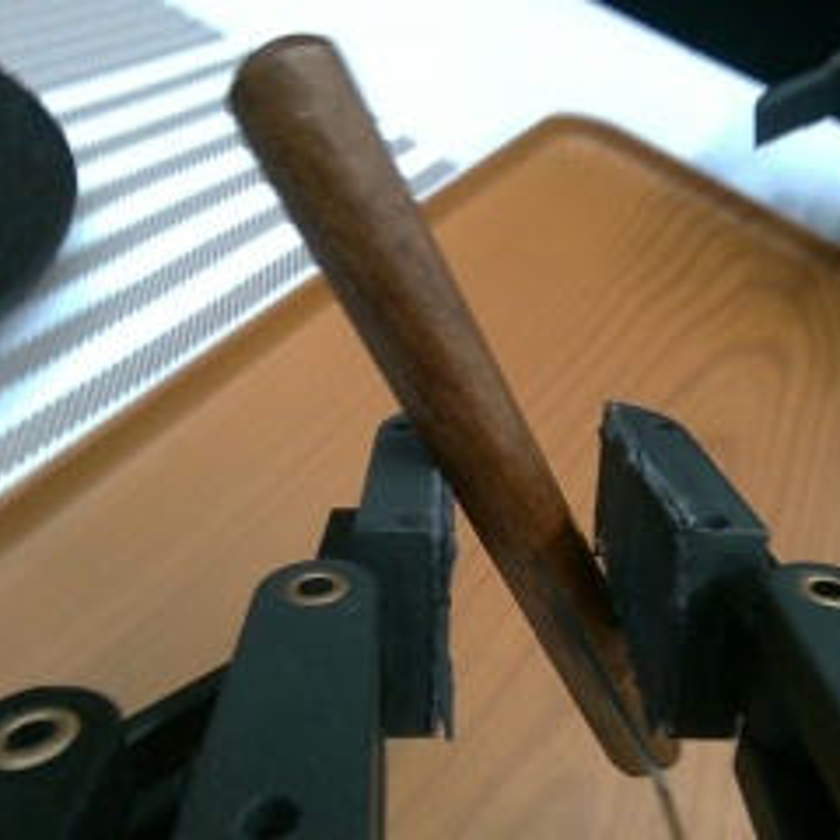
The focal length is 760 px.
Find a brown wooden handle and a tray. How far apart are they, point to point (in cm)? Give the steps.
Brown wooden handle: at (313, 131), depth: about 6.8 cm
Tray: at (663, 302), depth: about 31.5 cm
Difference in the image plane: about 10.1 cm
Depth difference = 31.5 - 6.8 = 24.7 cm
Total distance = sqrt(difference in the image plane^2 + depth difference^2) = sqrt(10.1^2 + 24.7^2) = 26.7 cm
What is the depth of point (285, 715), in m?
0.054
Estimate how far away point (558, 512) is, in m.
0.091
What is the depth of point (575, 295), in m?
0.300
